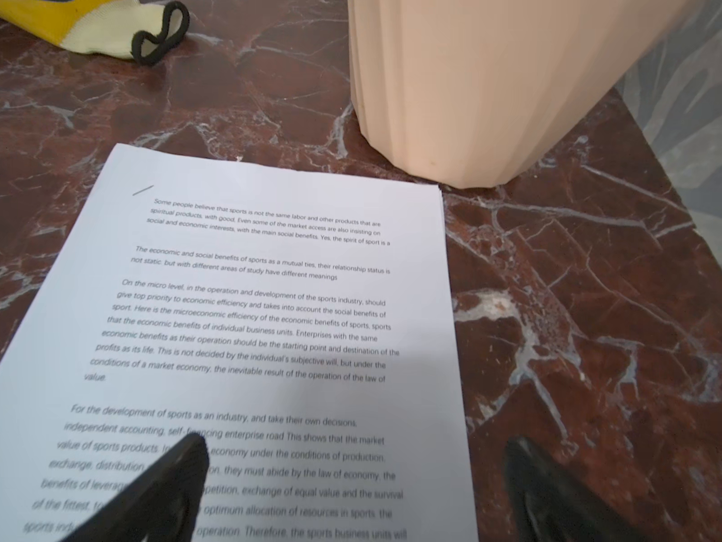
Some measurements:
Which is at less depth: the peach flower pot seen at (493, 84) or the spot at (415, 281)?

The peach flower pot seen at (493, 84)

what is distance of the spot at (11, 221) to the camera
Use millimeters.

Roughly 165 mm

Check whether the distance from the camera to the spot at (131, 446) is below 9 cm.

No

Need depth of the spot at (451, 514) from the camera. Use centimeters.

Roughly 13.3 cm

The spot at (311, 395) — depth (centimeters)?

Roughly 14.7 cm

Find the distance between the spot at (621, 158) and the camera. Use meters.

Roughly 0.265 m

